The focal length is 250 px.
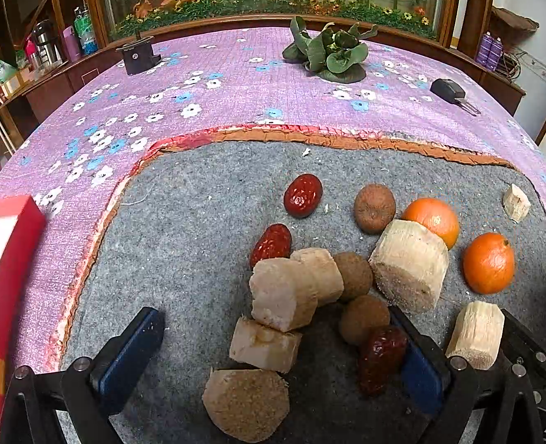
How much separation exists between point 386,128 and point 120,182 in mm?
222

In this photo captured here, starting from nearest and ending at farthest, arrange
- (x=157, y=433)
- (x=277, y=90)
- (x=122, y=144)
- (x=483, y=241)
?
(x=157, y=433) → (x=483, y=241) → (x=122, y=144) → (x=277, y=90)

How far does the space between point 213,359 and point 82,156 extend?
0.237 meters

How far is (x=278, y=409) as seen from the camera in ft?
0.241

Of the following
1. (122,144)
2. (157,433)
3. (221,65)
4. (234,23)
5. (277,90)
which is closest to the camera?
(157,433)

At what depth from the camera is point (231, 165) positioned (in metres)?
0.165

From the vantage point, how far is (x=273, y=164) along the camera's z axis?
0.164 meters

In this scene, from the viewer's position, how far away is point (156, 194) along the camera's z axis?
151 millimetres

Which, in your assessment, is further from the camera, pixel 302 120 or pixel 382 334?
pixel 302 120

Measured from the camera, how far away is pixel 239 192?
151 millimetres

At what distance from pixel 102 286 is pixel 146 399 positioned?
0.065m

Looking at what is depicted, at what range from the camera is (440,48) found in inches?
34.43

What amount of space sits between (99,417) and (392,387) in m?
0.110

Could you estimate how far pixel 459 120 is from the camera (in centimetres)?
25.0

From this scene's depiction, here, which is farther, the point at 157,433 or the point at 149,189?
the point at 149,189

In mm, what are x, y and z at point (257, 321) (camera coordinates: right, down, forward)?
(-6, 37, 91)

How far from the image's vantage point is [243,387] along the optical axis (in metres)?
0.073

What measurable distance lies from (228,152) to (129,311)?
11.9 centimetres

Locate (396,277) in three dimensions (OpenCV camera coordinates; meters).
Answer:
(0.052, 0.022, 0.096)

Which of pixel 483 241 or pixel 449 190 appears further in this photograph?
pixel 449 190

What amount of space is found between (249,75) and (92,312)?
12.27 inches

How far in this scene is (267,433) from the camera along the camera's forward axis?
0.223 ft

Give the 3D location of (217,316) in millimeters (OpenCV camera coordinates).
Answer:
(-25, 42, 107)
